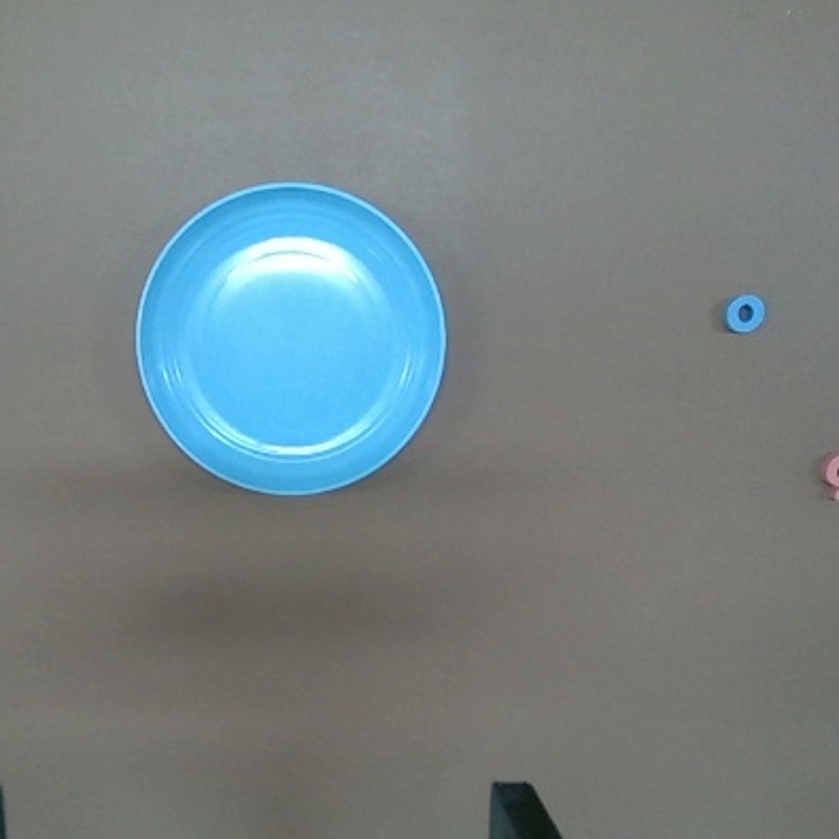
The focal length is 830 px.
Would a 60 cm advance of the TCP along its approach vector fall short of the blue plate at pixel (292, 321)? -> No.
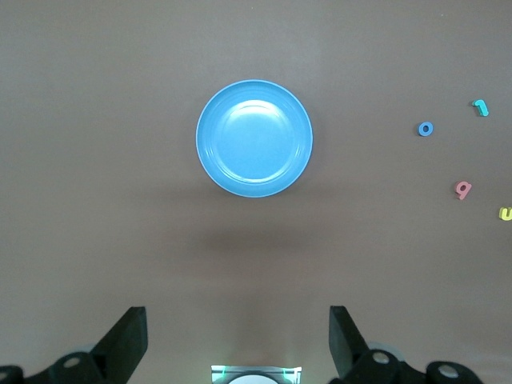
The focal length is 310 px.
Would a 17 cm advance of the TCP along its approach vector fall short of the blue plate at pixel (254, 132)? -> Yes.
